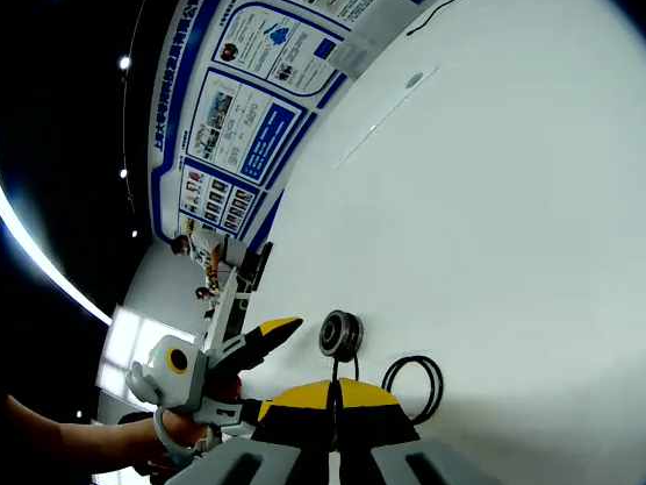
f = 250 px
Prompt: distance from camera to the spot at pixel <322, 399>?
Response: Around 7.8cm

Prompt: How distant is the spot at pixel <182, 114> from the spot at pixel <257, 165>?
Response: Around 108.7cm

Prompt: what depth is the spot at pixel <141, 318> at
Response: Around 349.8cm

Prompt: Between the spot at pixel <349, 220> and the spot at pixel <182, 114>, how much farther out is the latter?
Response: Around 176.0cm

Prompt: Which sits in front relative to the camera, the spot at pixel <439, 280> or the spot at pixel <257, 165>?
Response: The spot at pixel <439, 280>

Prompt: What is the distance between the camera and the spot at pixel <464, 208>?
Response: Around 15.0cm

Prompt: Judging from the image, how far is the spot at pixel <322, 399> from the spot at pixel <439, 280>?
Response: Around 10.7cm

